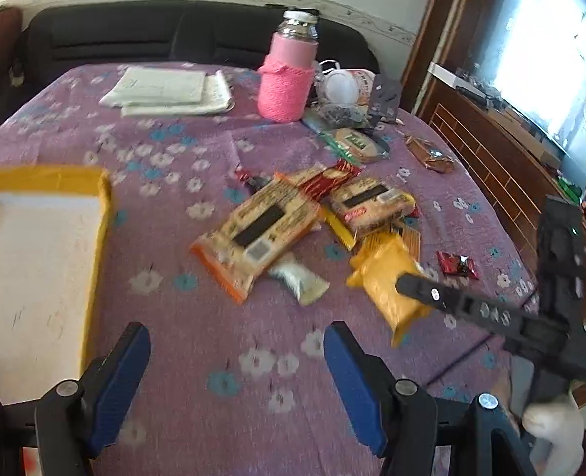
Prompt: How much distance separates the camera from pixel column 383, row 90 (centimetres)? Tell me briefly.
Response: Along the camera's viewing axis, pixel column 383, row 90 is 48.3 cm out.

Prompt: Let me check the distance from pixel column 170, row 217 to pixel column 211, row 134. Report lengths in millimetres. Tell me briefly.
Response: Straight-line distance, pixel column 170, row 217 to pixel column 211, row 134: 164 mm.

